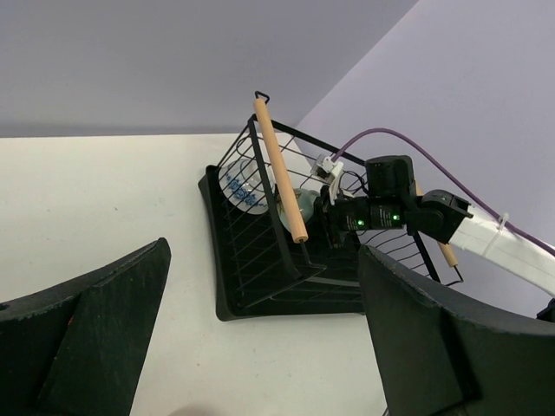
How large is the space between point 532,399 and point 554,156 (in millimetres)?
835

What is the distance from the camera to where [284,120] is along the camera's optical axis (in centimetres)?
96.1

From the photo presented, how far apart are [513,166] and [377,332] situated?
0.789m

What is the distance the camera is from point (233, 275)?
55.0 cm

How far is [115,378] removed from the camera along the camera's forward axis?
4.00 inches

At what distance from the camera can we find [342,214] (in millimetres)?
573

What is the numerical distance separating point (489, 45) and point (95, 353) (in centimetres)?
88.8

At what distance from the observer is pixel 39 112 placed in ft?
1.642

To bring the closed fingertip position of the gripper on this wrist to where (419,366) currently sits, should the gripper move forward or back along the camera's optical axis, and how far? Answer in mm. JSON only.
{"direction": "back", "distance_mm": 64}

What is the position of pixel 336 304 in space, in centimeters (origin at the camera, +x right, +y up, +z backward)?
(12.0, -18.7, -67.1)

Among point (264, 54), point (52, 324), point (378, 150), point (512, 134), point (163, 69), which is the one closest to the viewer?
point (52, 324)

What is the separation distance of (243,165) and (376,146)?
442mm

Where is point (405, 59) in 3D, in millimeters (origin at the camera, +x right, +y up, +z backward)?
(313, 366, -816)

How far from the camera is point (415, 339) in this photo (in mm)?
87

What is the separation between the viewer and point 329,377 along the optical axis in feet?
2.040

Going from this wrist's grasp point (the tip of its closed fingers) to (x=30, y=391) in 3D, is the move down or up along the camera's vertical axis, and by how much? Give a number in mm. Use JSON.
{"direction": "down", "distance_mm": 20}

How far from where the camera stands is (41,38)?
412 mm

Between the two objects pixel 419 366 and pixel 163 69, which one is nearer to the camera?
pixel 419 366

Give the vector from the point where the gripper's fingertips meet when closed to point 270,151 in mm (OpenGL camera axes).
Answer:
(-3, 100, -325)

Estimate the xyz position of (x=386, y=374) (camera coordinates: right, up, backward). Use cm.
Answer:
(3.6, -5.4, -11.0)

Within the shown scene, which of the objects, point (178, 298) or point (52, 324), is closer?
point (52, 324)

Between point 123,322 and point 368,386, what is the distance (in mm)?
689

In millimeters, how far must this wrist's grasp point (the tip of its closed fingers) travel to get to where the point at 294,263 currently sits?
290

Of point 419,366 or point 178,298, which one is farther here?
point 178,298

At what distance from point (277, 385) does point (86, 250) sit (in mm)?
359

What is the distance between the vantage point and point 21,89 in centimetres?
45.5

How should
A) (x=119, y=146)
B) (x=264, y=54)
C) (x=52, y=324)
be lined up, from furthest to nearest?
(x=264, y=54) → (x=119, y=146) → (x=52, y=324)
